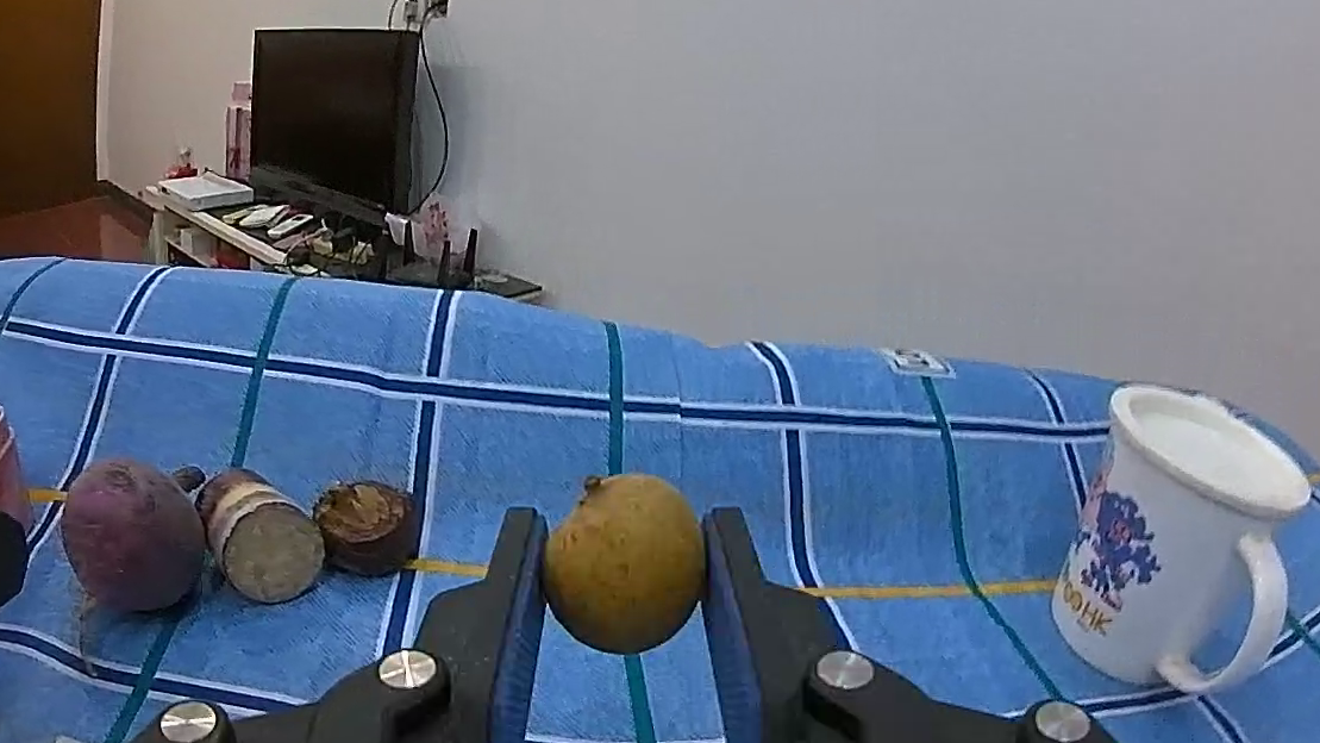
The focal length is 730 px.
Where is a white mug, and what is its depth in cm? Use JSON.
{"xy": [1187, 497], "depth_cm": 19.6}
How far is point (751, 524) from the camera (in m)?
0.30
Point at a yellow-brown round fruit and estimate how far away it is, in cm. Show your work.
Pixel: (624, 572)
Edges: (577, 639), (677, 490)
Apparent size = sqrt((677 - 577)**2 + (639 - 490)**2) = 179 px
Real size ~ 2.8 cm
Depth = focal length * real size / apparent size = 730 * 2.8 / 179 = 11.4 cm
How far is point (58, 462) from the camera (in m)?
0.25
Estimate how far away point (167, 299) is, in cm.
30.7
